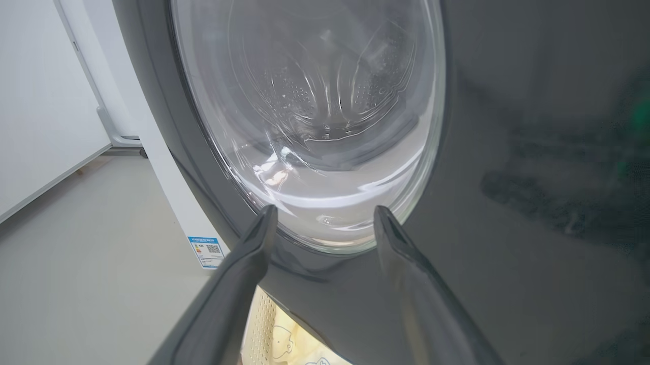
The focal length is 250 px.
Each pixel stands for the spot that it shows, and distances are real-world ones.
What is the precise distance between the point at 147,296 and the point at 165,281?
1.80 inches

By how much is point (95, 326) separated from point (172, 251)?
0.213 meters

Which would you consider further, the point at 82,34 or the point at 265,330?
the point at 82,34

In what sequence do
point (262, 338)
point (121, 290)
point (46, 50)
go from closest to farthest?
point (262, 338), point (121, 290), point (46, 50)

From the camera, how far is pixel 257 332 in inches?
15.49

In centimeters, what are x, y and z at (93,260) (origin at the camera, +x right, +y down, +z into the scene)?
(-60.5, 22.3, 63.6)

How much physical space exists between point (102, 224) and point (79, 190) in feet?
0.930

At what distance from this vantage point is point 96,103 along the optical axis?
0.997 metres

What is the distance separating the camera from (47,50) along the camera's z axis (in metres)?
0.787

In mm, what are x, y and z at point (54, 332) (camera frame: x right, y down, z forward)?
(-559, 327, 480)

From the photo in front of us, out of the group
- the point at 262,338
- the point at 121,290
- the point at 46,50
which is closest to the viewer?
the point at 262,338

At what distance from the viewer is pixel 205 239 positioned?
515 millimetres

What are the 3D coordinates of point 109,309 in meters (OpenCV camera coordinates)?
(-0.467, 0.294, 0.525)

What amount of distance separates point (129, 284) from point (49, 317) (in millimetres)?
164

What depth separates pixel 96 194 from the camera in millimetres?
875

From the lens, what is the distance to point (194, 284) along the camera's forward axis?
0.579 m

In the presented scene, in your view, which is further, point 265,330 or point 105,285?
point 105,285

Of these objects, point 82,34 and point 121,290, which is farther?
point 82,34

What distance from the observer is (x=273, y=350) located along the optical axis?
16.60 inches

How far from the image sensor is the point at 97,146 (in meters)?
1.016

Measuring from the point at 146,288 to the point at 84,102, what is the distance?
2.772 ft

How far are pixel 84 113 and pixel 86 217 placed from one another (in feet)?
1.482

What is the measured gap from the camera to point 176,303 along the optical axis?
0.538 metres
